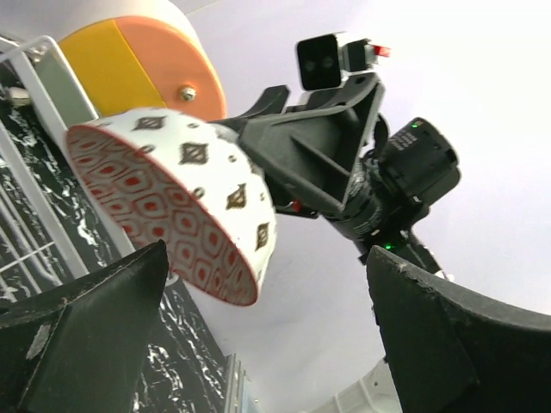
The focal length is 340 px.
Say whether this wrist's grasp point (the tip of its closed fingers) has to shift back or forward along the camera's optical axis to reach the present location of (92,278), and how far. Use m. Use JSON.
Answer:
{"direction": "back", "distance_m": 0.048}

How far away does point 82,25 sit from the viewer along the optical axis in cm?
38.4

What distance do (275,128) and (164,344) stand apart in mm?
478

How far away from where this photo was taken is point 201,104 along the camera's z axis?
0.473m

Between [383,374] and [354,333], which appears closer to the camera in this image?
[383,374]

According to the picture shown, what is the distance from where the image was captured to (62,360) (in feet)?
0.248

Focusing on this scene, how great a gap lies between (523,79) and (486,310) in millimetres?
857

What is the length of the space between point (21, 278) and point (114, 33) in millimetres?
286

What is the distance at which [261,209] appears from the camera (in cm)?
14.0

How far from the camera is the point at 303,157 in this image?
19.4cm

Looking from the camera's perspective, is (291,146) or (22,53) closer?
(291,146)

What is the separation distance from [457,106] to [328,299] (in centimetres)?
52.0

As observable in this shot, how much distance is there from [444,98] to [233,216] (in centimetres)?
74.7

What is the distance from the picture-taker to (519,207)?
2.522ft

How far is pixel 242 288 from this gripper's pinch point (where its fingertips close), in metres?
0.031

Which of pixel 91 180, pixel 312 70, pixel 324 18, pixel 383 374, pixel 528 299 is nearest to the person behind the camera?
pixel 91 180

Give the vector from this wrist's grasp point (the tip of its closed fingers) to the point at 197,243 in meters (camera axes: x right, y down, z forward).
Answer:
(-0.040, 0.001, 0.047)

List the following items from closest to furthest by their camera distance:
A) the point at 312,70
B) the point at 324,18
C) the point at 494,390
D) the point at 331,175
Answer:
the point at 494,390 < the point at 331,175 < the point at 312,70 < the point at 324,18

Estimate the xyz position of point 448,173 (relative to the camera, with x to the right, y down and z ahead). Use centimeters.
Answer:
(15.6, -3.1, 29.1)

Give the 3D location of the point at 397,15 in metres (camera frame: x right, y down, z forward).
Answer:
(0.263, -0.399, 0.687)

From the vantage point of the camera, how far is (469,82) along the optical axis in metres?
0.712

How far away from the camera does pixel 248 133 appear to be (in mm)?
162

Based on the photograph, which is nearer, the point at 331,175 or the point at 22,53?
the point at 331,175

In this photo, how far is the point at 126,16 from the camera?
1.265ft

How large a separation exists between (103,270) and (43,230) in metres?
0.347

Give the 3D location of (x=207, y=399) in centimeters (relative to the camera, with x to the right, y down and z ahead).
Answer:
(-11.2, 34.3, 60.1)

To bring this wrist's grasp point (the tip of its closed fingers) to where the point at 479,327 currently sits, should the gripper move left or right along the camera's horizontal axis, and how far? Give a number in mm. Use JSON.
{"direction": "right", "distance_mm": 44}
